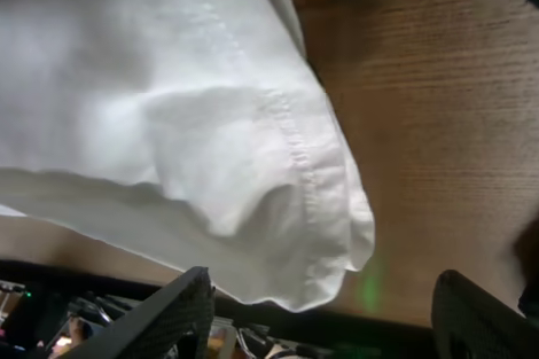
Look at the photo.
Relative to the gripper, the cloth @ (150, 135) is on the left.
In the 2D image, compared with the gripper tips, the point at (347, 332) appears lower.
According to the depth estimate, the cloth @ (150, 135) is 14.0 centimetres from the camera.
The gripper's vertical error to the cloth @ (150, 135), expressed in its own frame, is 1.8 centimetres up.
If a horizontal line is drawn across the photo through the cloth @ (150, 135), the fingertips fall below it.
